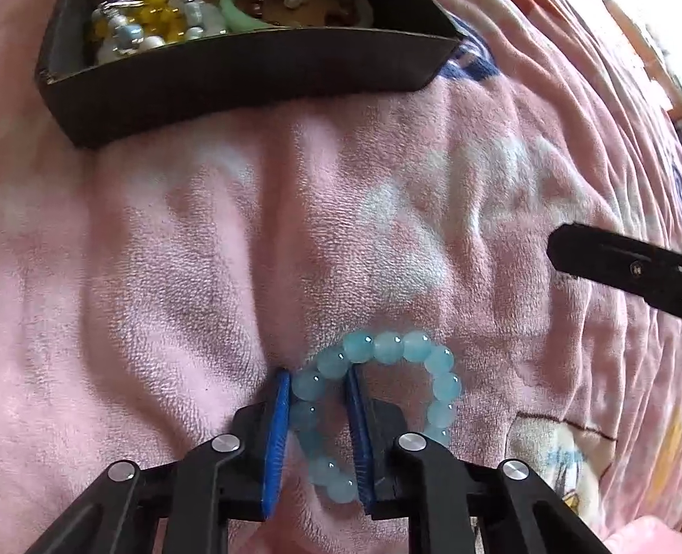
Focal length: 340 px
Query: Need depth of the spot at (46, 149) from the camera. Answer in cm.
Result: 7.9
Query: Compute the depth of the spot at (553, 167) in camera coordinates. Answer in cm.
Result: 16.3
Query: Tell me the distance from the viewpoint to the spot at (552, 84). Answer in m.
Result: 0.180
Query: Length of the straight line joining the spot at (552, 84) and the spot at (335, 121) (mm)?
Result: 181
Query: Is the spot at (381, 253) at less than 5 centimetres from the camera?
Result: No.
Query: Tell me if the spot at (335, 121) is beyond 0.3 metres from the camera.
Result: No.
